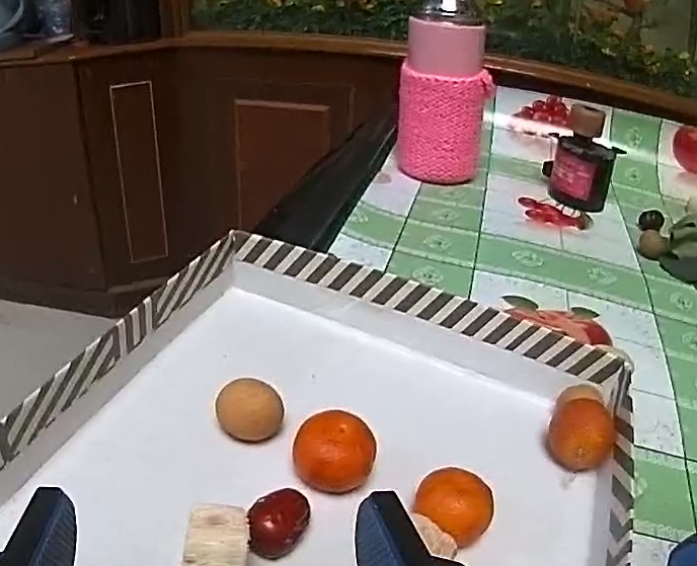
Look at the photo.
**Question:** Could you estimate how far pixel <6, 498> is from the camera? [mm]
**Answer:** 199 mm

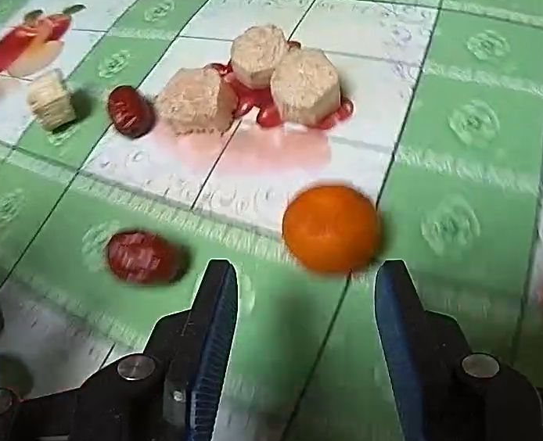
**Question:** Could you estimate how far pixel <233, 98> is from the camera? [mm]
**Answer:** 203 mm

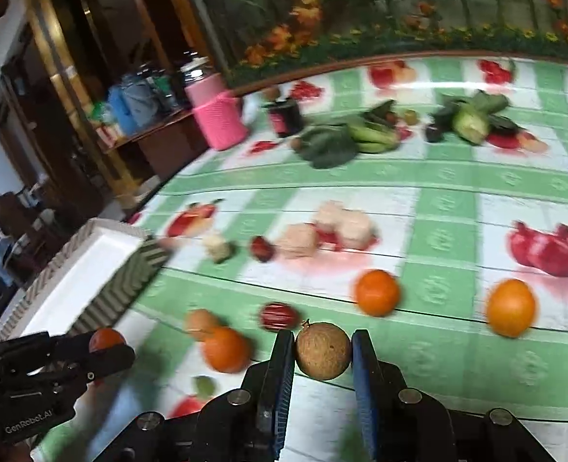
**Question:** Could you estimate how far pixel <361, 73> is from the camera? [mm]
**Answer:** 507 mm

